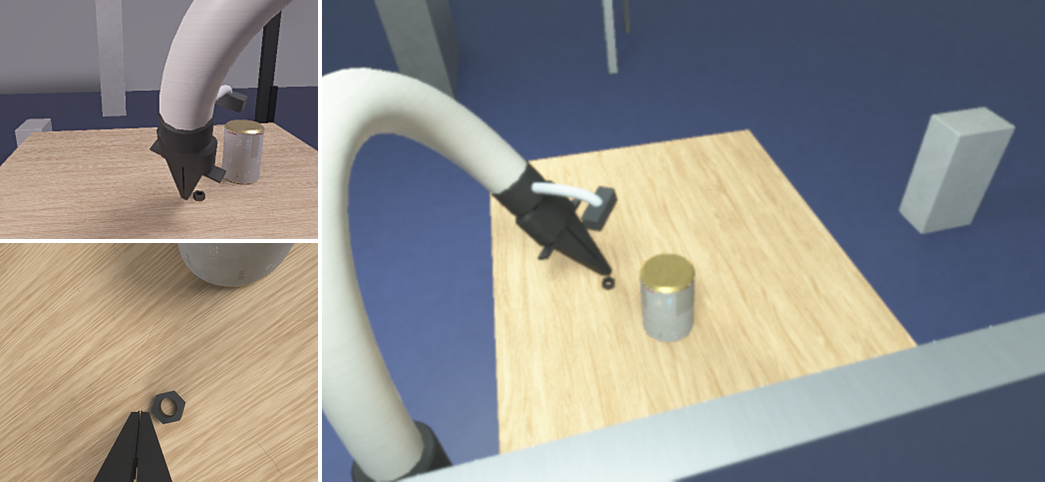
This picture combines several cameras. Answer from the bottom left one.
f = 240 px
**Question:** Need the farther of the surface at [52, 271] and the surface at [290, 280] from the camera. Return JSON.
**Answer:** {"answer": "surface at [52, 271]"}

**Question:** Need the farther of the nut at [159, 411] and the surface at [40, 277] from the camera. Return JSON.
**Answer:** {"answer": "surface at [40, 277]"}

**Question:** Need the farther of the surface at [216, 260] and the surface at [152, 347] from the camera. Return JSON.
**Answer:** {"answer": "surface at [152, 347]"}

**Question:** how far away is the nut at [159, 411] from the surface at [216, 260]
I need it in centimetres. Return JSON.
**Answer:** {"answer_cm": 9.6}

**Question:** Find the distance between the surface at [126, 326] and the camera. I need it in centimetres. Return JSON.
**Answer:** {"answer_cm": 17.7}

**Question:** Give the 3D distance separating the surface at [126, 326] and the surface at [290, 280]. I need it in centimetres. Return JSON.
**Answer:** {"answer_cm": 11.3}

**Question:** Depth of the surface at [110, 405] from the viewer, in centimetres? Return JSON.
**Answer:** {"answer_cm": 17.6}

